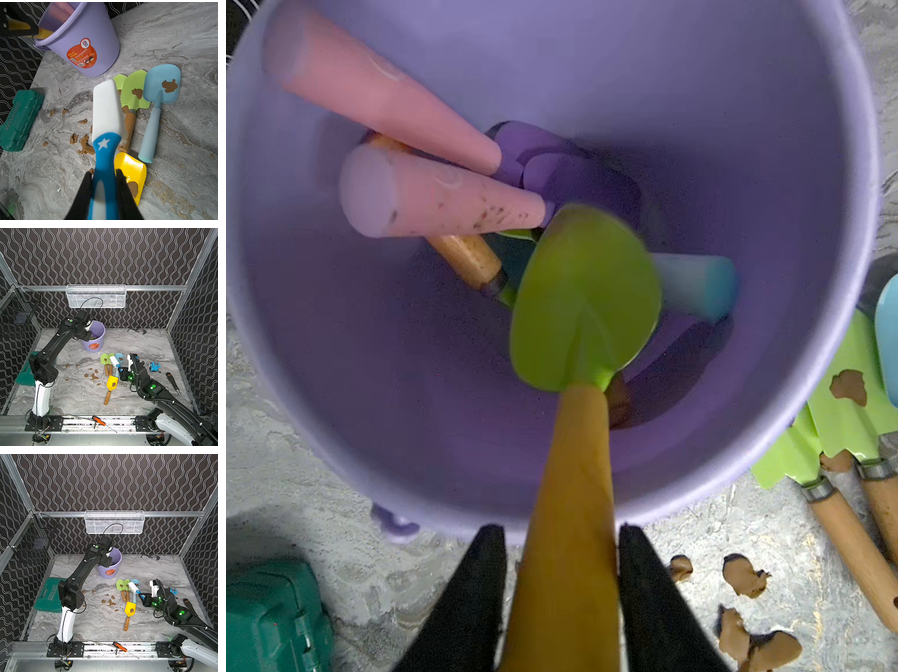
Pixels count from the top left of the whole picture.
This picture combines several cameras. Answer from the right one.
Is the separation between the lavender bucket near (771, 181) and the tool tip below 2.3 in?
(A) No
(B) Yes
A
